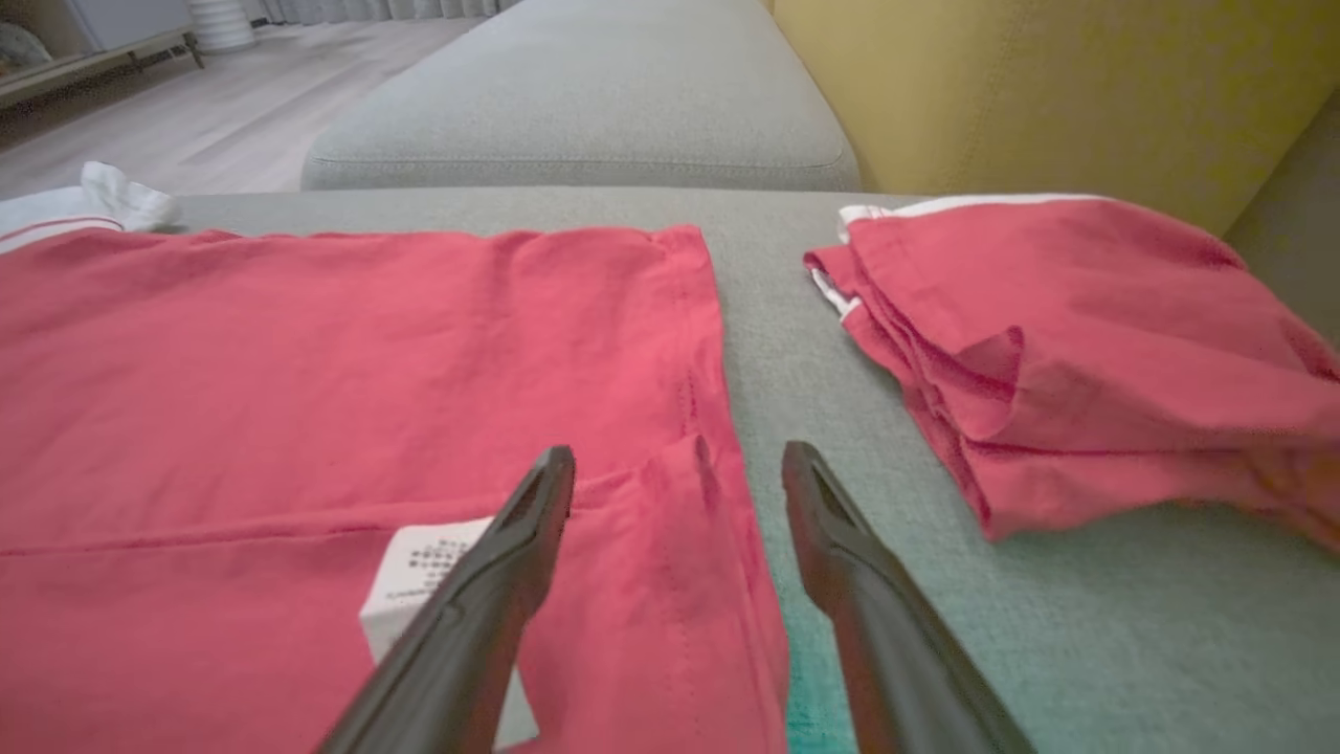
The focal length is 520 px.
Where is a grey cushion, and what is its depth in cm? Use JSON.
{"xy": [598, 92], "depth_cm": 49.2}
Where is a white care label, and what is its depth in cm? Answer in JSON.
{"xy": [425, 548], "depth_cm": 11.2}
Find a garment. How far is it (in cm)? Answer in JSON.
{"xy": [286, 394], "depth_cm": 16.4}
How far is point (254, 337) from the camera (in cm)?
18.3
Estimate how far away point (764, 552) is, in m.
0.126
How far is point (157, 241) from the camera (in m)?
0.216
